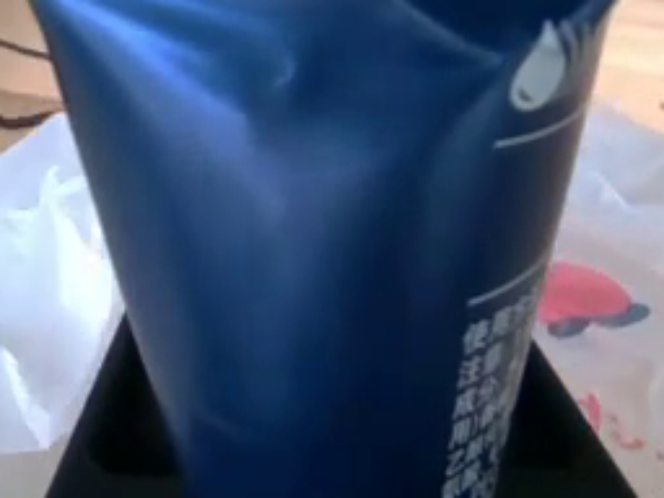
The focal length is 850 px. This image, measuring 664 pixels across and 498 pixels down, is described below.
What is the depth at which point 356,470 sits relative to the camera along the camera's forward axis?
6.6 centimetres

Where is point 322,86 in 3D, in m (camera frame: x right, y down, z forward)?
(-0.001, -0.010, 0.052)

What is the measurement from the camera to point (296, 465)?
6.5 cm

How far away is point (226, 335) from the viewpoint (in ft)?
0.201

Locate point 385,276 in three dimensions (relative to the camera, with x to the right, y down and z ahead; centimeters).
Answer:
(0.3, 0.2, 5.8)

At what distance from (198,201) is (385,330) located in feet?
0.052

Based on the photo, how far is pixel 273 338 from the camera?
6.0 centimetres

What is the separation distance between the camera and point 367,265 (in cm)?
5.7

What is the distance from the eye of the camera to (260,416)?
0.064 m

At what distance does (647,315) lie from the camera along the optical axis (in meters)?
0.221

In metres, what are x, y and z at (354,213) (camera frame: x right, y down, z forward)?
(0.001, -0.002, 0.055)

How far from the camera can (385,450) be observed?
0.065 m

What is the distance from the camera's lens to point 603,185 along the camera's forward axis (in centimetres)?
22.4
